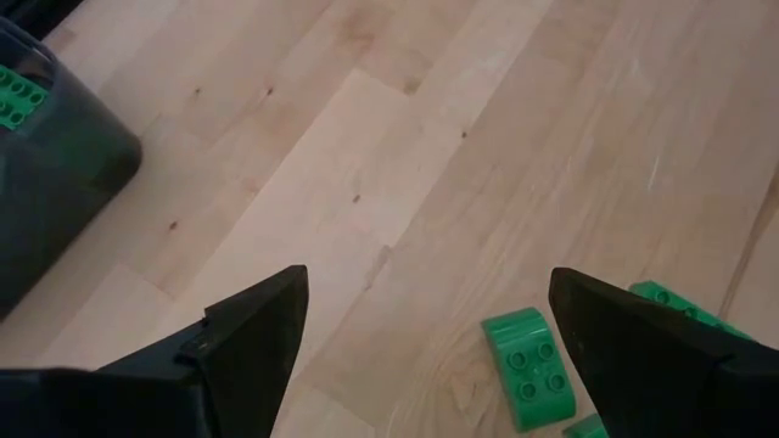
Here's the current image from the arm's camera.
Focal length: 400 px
Q: lateral offset of the eight-stud green block @ [22, 95] from the end effector's fingertips. Use m. Number only. Use signs: + is right.
Answer: -0.243
To have my jaws aim straight at the eight-stud green block @ [22, 95], which way in my camera view: up or down?
Answer: up
How far forward must the end effector still travel before its fingertips come level with the eight-stud green block @ [22, 95] in m? Number only.
Answer: 0.161
